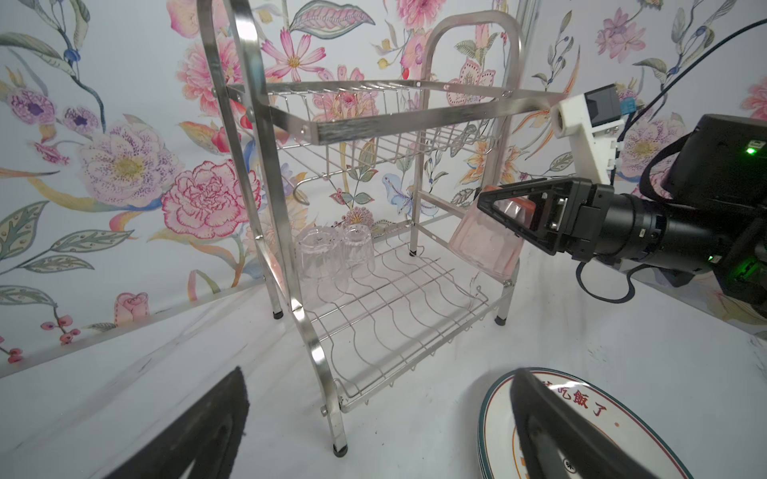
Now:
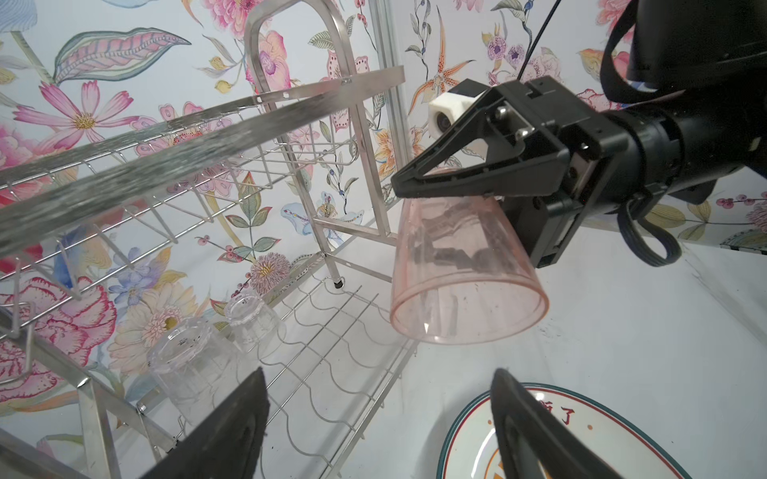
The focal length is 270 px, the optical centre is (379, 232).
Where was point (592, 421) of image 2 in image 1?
[619, 420]
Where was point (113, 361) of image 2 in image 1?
[246, 238]
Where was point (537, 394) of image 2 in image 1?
[576, 386]
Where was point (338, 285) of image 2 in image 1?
[413, 253]
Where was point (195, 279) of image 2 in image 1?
[311, 204]
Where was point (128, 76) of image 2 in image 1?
[329, 37]
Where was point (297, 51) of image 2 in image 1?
[444, 51]
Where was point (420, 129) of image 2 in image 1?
[519, 149]
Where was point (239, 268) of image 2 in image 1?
[340, 210]
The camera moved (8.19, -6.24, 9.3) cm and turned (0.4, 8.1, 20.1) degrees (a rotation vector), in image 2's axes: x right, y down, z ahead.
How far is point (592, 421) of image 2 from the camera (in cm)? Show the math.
Match in image 1: (619, 420)
Lens distortion: small, but non-square pixels can throw off triangulation
Depth by eye ≈ 25.5 cm
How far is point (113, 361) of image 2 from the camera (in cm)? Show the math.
Match in image 1: (246, 238)
Lens distortion: small, but non-square pixels can throw off triangulation
Depth by eye ≈ 40.3 cm
